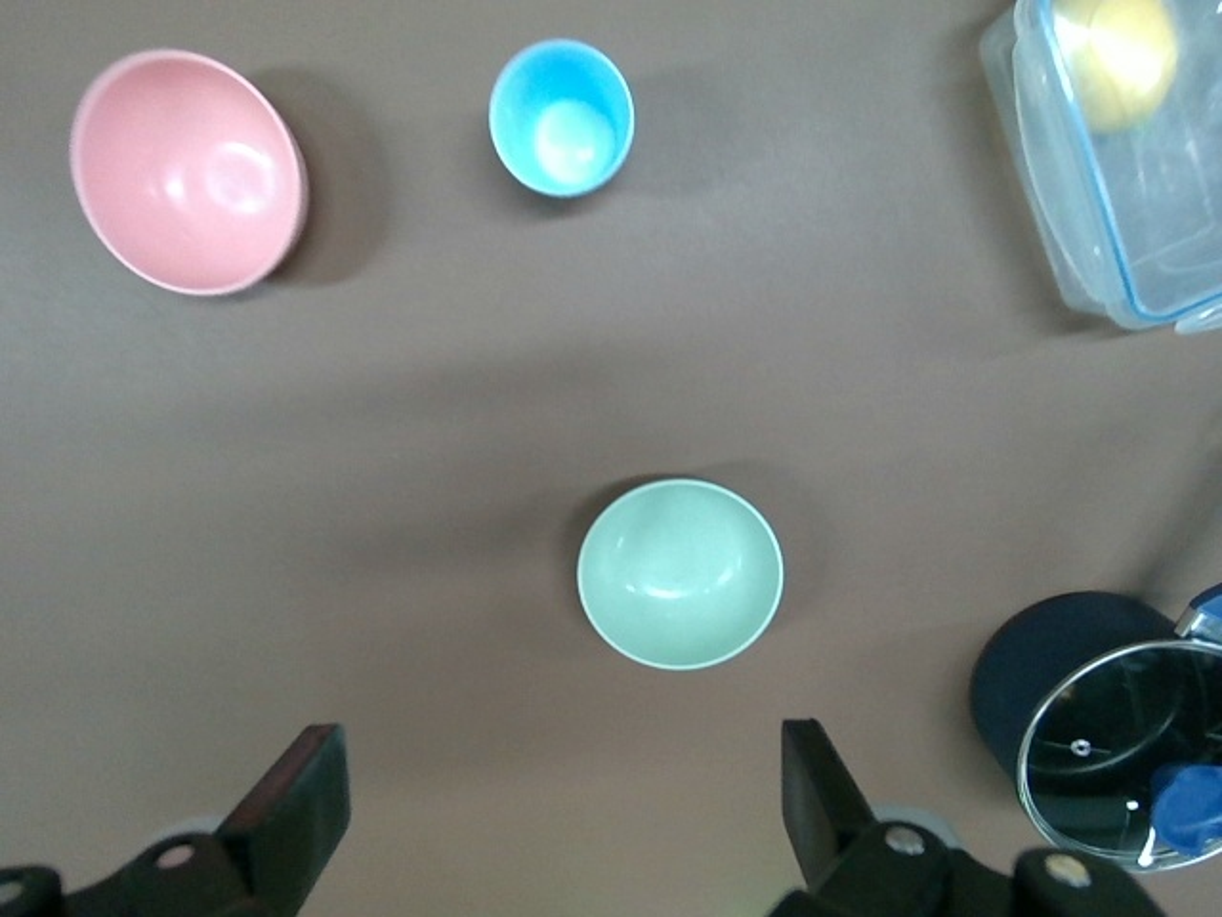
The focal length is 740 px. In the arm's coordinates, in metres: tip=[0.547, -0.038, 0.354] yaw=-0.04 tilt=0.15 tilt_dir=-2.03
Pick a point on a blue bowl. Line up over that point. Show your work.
Blue bowl: pixel (562, 119)
Where the gripper would land: (626, 417)
Gap right in the picture: about -0.038 m
Gap up in the picture: about 0.191 m
Picture right, in the arm's axes = (cos(yaw), sin(yaw)) = (cos(-0.04), sin(-0.04)) = (0.999, -0.040)
Picture up, in the arm's axes = (-sin(yaw), cos(yaw)) = (0.040, 0.999)
Move = gap right * picture right + gap up * picture up = -0.038 * (0.999, -0.040) + 0.191 * (0.040, 0.999) = (-0.030, 0.192) m
Target = tip + move = (0.547, -0.038) + (-0.030, 0.192) = (0.517, 0.154) m
Distance to move = sqrt((-0.030)^2 + 0.192^2) = 0.194 m
Lined up already (within 0.02 m)? 0.194 >= 0.02, so no
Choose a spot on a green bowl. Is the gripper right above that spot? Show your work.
Green bowl: pixel (680, 572)
Where the gripper would land: (626, 417)
Gap right in the picture: about 0.039 m
Gap up in the picture: about -0.113 m
Picture right, in the arm's axes = (cos(yaw), sin(yaw)) = (cos(-0.04), sin(-0.04)) = (0.999, -0.040)
Picture up, in the arm's axes = (-sin(yaw), cos(yaw)) = (0.040, 0.999)
Move = gap right * picture right + gap up * picture up = 0.039 * (0.999, -0.040) + (-0.113) * (0.040, 0.999) = (0.034, -0.114) m
Target = tip + move = (0.547, -0.038) + (0.034, -0.114) = (0.581, -0.152) m
Distance to move = sqrt(0.034^2 + (-0.114)^2) = 0.119 m
Lined up (within 0.02 m)? 0.119 >= 0.02, so no
